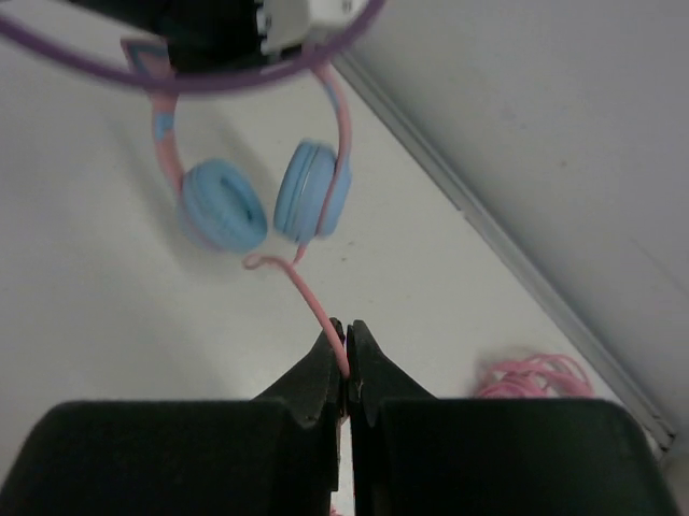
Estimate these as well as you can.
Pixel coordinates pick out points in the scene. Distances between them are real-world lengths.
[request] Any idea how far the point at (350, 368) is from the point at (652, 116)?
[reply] I'd say 54.3 cm.
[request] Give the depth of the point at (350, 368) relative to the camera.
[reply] Maybe 9.8 cm.
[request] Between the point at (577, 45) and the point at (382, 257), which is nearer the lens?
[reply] The point at (577, 45) sits closer.
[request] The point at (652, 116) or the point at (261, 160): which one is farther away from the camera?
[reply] It's the point at (261, 160).
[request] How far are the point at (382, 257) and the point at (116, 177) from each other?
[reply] approx 37.1 cm
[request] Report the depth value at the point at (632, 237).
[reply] Maybe 56.6 cm.
